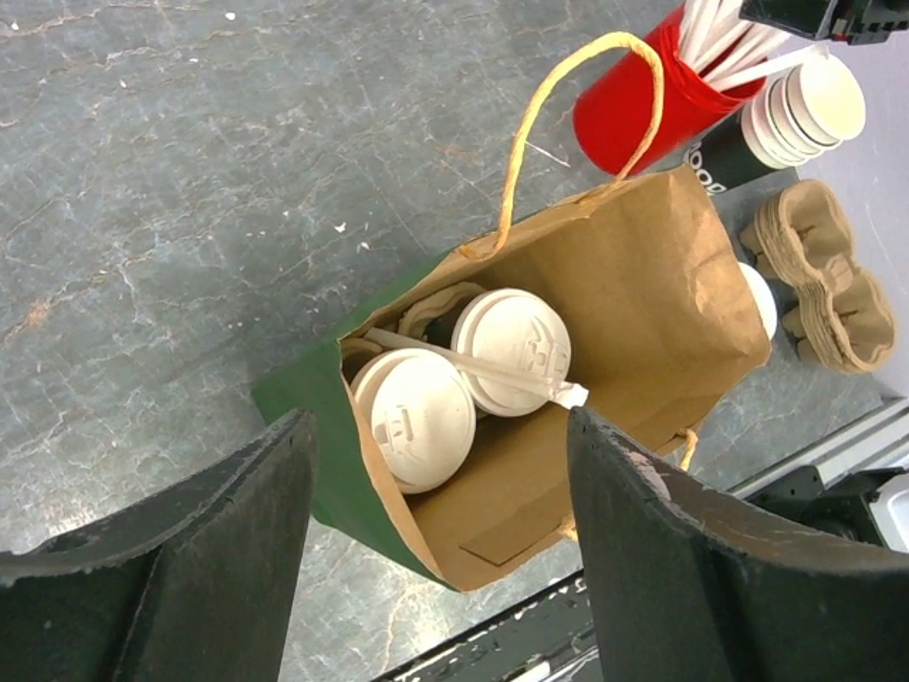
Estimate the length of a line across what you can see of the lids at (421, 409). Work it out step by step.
Real span: about 8.3 cm
Edge pixels: (420, 352), (424, 491)
Span in pixels = sqrt((424 - 420)^2 + (491 - 352)^2) = 139 px
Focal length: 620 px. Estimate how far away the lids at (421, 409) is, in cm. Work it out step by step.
Distance = focal length * real span / span in pixels = 620 * 8.3 / 139 = 37.0 cm
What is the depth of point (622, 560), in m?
0.102
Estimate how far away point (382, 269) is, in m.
0.530
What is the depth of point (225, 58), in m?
0.510
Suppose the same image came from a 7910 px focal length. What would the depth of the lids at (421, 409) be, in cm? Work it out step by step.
Distance = focal length * real span / span in pixels = 7910 * 8.3 / 139 = 472.3 cm
